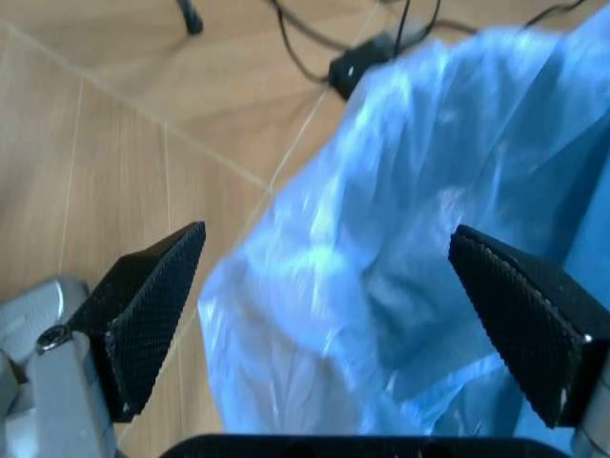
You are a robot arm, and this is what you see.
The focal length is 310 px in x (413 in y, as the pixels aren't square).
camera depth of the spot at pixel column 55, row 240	39.7 centimeters
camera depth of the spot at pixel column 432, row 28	59.8 centimeters
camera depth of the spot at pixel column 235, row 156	45.8 centimeters
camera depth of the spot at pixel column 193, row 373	33.5 centimeters
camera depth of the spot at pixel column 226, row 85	52.1 centimeters
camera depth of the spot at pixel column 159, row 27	58.8 centimeters
